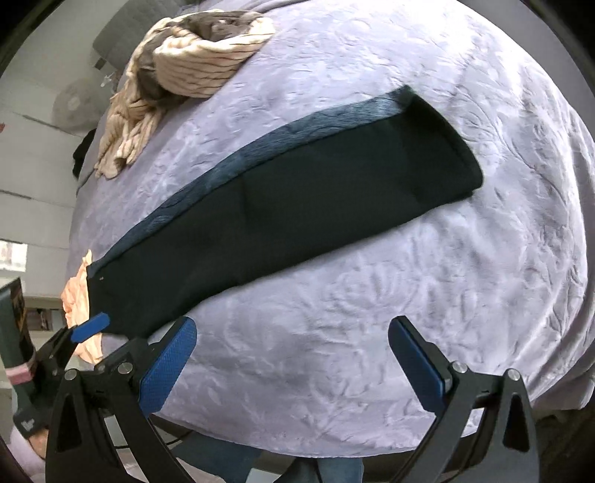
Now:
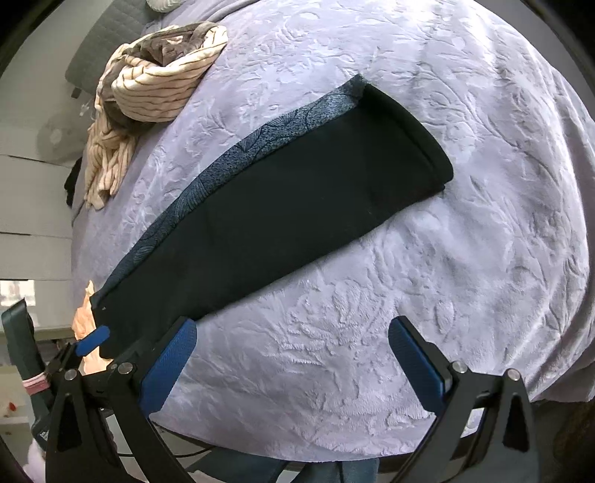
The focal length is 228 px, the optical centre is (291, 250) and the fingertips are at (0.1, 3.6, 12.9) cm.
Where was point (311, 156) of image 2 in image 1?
[360, 147]
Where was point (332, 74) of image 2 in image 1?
[380, 80]
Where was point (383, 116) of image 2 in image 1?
[428, 125]
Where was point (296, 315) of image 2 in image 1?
[334, 292]
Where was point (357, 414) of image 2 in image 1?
[378, 401]
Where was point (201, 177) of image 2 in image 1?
[242, 151]
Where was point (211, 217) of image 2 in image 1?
[248, 190]
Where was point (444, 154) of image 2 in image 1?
[478, 165]
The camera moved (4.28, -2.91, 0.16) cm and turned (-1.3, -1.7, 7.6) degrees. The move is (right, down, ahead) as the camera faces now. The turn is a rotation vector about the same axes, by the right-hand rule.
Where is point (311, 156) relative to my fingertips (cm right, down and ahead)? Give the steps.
Same point in image 1: (360, 147)
Lens distortion: too large to triangulate
Depth ≈ 20.2 cm
Right of the camera ≈ 1.9 cm
Down from the camera ≈ -8.9 cm
Offset = (right, down, depth) - fingertips = (1.9, -8.9, 20.2) - (0.1, 3.6, 12.9) = (1.8, -12.5, 7.3) cm
Between the fingers? no
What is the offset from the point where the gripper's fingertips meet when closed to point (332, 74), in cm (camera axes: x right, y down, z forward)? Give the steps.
Same point in image 1: (380, 80)
Lens distortion: too large to triangulate
Depth ≈ 20.2 cm
Right of the camera ≈ 4.7 cm
Down from the camera ≈ -20.5 cm
Offset = (right, down, depth) - fingertips = (4.7, -20.5, 20.2) - (0.1, 3.6, 12.9) = (4.6, -24.1, 7.3) cm
Between the fingers? no
